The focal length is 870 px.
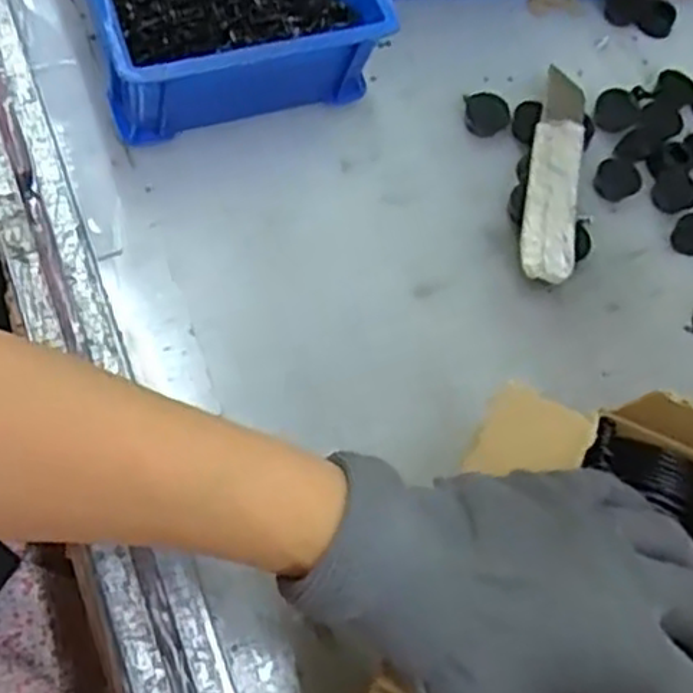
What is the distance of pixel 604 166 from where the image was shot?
19.45 inches

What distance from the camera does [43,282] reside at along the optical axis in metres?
0.41

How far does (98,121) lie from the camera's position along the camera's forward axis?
443mm

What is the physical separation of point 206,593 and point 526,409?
15.7 centimetres

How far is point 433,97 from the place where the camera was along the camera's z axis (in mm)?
501

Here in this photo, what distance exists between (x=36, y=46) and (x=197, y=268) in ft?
0.52

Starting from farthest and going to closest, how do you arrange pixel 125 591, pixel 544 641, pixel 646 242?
pixel 646 242 → pixel 125 591 → pixel 544 641

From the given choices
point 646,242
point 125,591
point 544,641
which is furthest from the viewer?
point 646,242

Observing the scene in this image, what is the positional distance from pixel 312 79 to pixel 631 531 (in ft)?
0.89

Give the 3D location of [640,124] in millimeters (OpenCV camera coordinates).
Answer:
(170, -130, 518)

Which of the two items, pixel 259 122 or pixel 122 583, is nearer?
pixel 122 583

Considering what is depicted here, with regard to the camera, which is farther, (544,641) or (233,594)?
(233,594)

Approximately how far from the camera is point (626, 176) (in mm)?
493

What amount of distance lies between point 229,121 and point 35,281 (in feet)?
0.45

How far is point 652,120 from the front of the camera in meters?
0.52

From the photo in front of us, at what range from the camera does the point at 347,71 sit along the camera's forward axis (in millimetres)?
460

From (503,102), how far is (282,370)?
208mm

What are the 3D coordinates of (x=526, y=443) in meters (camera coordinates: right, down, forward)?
(0.070, 0.037, 0.358)

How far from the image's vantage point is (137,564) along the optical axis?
37.6cm

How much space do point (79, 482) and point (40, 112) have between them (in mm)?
240

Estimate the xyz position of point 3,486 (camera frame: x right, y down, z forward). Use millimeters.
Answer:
(-114, 47, 286)

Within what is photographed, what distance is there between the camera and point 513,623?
0.28m
